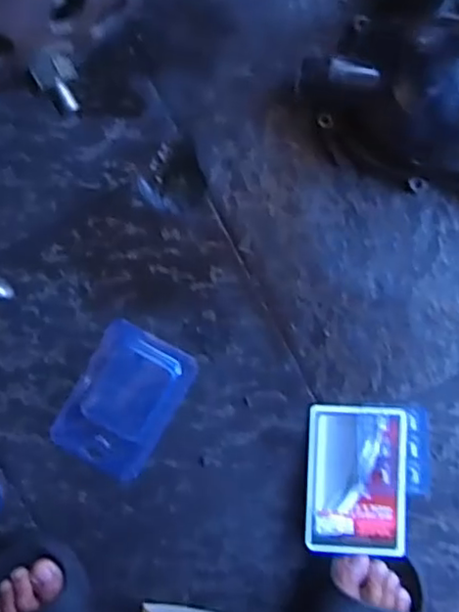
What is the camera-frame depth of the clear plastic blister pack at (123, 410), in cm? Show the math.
Edges: (160, 338), (89, 462)
True size across the line of sight: about 13.3 cm
Size in the image = sqrt((160 - 89)^2 + (462 - 338)^2) = 143 px
Focal length: about 630 px
Distance from the camera = focal length * true size / size in the image = 630 * 13.3 / 143 = 58.6 cm
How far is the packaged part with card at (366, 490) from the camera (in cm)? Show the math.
Edges: (366, 405), (366, 555)
True size across the line of sight: about 14.1 cm
Size in the image = 555 - 405 = 150 px
Distance from the camera = focal length * true size / size in the image = 630 * 14.1 / 150 = 59.2 cm
